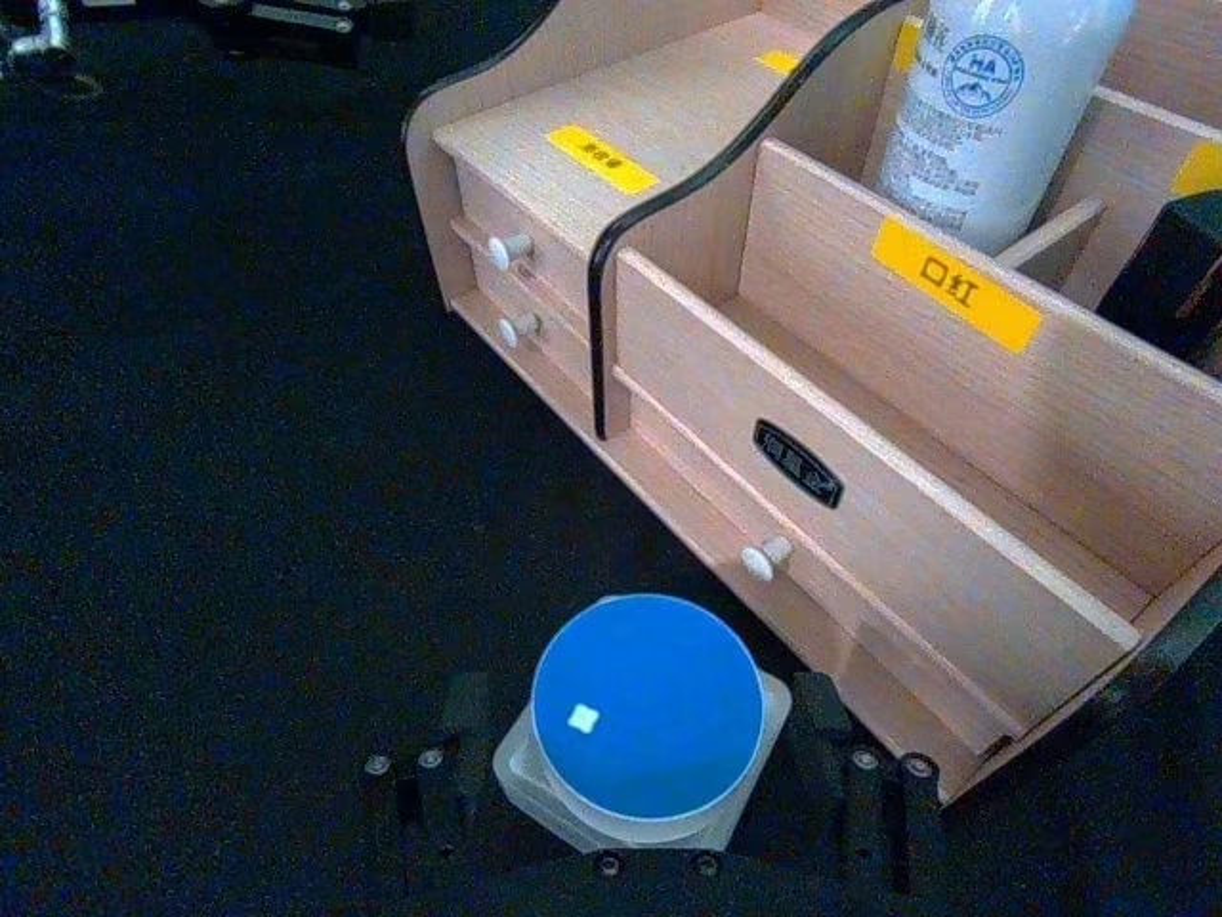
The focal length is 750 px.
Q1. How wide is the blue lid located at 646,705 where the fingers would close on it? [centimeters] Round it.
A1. 5 centimeters.

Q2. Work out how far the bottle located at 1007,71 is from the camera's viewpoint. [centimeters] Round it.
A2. 17 centimeters.

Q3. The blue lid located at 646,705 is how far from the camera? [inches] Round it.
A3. 7 inches.

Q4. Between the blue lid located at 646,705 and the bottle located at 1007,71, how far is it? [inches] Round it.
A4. 7 inches.

